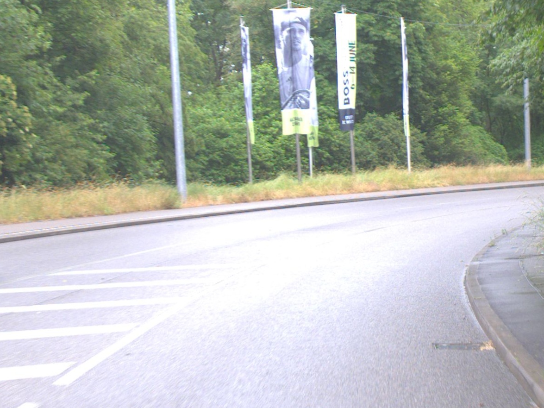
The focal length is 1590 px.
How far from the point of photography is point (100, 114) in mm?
51492

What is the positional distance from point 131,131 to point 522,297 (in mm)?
40819

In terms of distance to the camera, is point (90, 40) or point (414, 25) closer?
point (90, 40)

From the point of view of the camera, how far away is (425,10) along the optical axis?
79131 mm

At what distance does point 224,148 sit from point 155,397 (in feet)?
190

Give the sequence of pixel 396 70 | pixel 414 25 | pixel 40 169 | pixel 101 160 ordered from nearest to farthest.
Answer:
pixel 40 169, pixel 101 160, pixel 414 25, pixel 396 70

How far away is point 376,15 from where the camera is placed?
253 feet

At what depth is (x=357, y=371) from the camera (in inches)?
475

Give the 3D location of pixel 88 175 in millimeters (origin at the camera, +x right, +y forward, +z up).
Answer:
(-5764, 49908, 882)

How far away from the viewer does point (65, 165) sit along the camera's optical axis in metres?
47.7

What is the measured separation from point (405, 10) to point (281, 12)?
649 centimetres

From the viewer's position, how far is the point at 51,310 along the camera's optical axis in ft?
54.9

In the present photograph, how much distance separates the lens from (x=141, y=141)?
57572mm

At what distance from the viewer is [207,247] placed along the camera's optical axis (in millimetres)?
28665

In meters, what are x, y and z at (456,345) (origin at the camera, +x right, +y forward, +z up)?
(1.62, 13.93, -1.24)

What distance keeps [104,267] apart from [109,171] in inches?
1213

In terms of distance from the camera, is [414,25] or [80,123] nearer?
[80,123]

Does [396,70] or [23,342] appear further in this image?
[396,70]

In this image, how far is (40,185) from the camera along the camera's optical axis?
149 ft

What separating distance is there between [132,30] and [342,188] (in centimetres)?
1151

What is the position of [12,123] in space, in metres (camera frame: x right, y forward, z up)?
(-7.13, 43.60, 2.20)

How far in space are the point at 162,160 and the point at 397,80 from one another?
75.2 ft

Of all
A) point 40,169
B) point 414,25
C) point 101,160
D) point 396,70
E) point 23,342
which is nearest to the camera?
point 23,342
